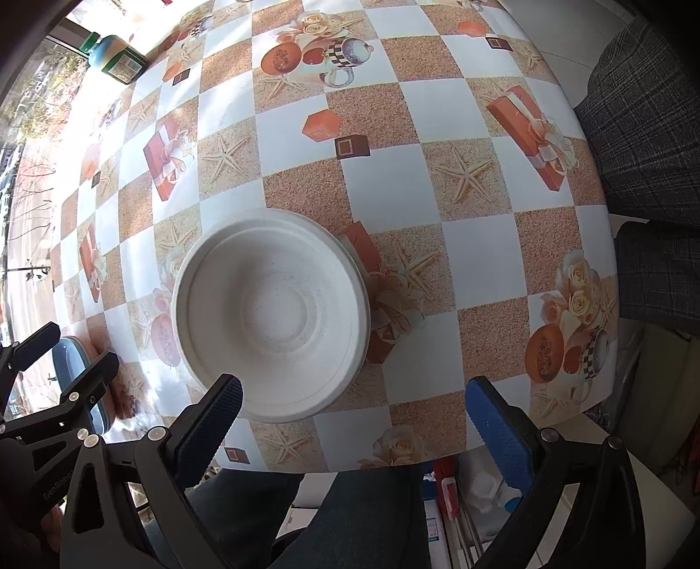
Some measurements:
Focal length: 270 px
<question>Locate the white moulded-fibre disposable bowl and estimate the distance from the camera (centimetres).</question>
<answer>x=271, y=320, 18.7 centimeters</answer>
<question>Give the depth of the spot at pixel x=341, y=314 relative to the camera. Report lengths in centimetres. Answer in a sentence.</question>
<answer>The spot at pixel x=341, y=314 has a depth from the camera of 16.9 centimeters.</answer>
<question>Locate the checkered starfish-and-gift-box oilcloth table and estimate the distance from the camera (centimetres).</question>
<answer>x=438, y=184, 17.1 centimeters</answer>
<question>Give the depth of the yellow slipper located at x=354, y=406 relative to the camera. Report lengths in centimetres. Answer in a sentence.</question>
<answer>I don't see a yellow slipper.</answer>
<question>Give me the depth of the spot at pixel x=342, y=404. Report lengths in centimetres. Answer in a sentence.</question>
<answer>The spot at pixel x=342, y=404 has a depth from the camera of 19.6 centimeters.</answer>
